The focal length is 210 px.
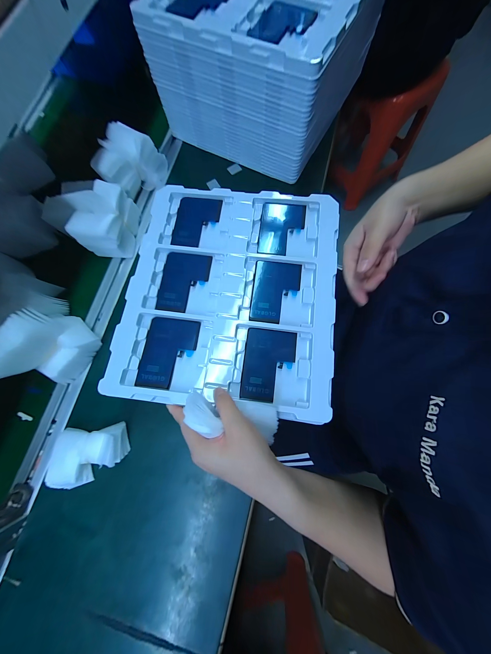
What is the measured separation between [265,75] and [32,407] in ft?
3.419

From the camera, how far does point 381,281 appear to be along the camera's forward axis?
0.273 metres

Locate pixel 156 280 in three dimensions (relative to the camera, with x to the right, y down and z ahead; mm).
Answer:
(-129, -67, 308)

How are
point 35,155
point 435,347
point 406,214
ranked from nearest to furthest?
point 435,347
point 406,214
point 35,155

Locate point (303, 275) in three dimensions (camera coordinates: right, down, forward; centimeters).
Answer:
(8.4, -7.5, 30.8)

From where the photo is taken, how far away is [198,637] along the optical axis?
0.853 ft

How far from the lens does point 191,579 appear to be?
273mm

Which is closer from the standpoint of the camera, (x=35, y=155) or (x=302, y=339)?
(x=302, y=339)

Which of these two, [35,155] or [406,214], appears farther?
[35,155]

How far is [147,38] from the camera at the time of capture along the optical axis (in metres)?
0.311

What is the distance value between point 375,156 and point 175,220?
115.8 centimetres

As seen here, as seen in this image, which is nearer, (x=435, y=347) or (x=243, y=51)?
(x=435, y=347)

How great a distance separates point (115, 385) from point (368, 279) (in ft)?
1.130

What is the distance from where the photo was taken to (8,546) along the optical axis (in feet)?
0.926

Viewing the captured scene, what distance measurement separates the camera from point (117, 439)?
0.304m

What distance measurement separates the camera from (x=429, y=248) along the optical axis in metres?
0.237

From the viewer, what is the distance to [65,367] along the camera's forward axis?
30.7 cm

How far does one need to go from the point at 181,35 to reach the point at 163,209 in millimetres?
222

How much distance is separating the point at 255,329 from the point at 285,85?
1.055ft

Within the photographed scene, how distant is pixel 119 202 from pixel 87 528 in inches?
19.00

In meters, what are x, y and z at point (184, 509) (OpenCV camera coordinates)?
(-0.084, 0.248, 0.291)

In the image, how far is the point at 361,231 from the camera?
0.880ft

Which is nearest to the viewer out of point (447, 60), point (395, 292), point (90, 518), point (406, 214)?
point (395, 292)
